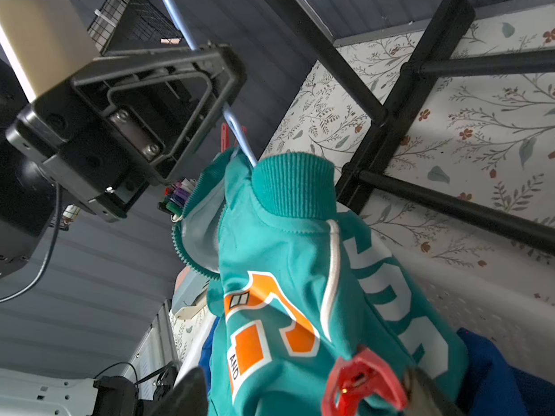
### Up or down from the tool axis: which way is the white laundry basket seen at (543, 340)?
Down.

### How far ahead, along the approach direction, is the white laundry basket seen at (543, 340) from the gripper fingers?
48 mm.

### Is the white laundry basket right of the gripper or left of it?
Right.

